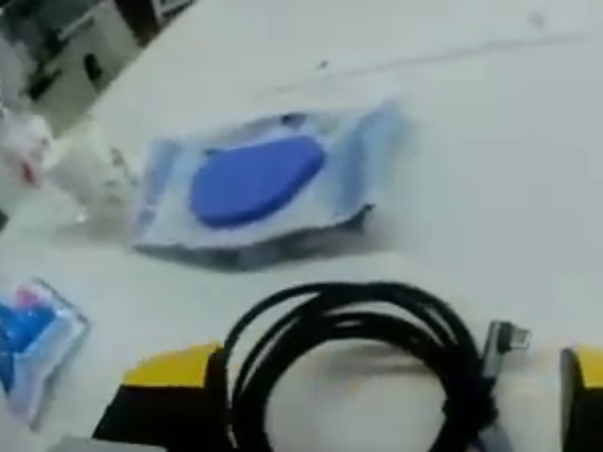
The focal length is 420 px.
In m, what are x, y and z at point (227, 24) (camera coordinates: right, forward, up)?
(-0.134, 0.628, 0.322)

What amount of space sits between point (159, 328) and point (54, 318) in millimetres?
110

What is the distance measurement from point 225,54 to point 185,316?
0.389 meters

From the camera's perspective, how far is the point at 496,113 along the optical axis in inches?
9.13

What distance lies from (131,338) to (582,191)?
27.8 cm

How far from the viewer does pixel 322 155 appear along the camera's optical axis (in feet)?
0.867

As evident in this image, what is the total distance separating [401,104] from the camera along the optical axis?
0.280 m

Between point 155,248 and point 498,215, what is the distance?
23.8 cm

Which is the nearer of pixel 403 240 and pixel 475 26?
pixel 403 240

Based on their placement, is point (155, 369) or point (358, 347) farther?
point (358, 347)

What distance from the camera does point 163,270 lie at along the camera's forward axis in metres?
0.284

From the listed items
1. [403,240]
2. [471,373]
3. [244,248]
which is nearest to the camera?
[471,373]

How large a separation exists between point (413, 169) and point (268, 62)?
26.3cm

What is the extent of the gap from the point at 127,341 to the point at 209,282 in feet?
0.240

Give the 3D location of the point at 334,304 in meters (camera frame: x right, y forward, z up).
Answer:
(0.014, 0.189, -0.036)

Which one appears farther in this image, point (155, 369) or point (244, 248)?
point (244, 248)

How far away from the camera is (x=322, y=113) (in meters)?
0.305

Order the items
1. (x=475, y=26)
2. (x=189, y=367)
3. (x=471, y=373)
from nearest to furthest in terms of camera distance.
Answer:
(x=189, y=367)
(x=471, y=373)
(x=475, y=26)

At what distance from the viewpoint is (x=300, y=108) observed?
33.6 centimetres

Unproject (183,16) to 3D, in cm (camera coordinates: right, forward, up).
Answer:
(-29.1, 85.3, 46.1)

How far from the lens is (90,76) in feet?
13.937

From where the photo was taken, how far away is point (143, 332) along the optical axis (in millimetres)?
255

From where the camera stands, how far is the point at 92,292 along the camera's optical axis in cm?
31.0
